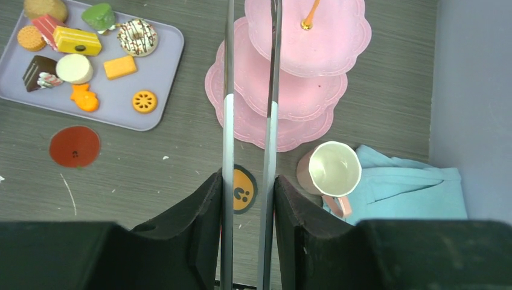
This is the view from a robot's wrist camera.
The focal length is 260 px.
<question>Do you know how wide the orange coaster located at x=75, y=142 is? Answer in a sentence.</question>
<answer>From the image, the width of the orange coaster located at x=75, y=142 is estimated at 8.7 centimetres.</answer>
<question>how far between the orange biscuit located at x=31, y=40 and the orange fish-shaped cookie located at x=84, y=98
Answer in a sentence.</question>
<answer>The orange fish-shaped cookie located at x=84, y=98 lies at a distance from the orange biscuit located at x=31, y=40 of about 15.5 centimetres.</answer>
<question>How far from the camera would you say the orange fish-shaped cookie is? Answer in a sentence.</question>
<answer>The orange fish-shaped cookie lies at roughly 46.6 centimetres from the camera.</answer>
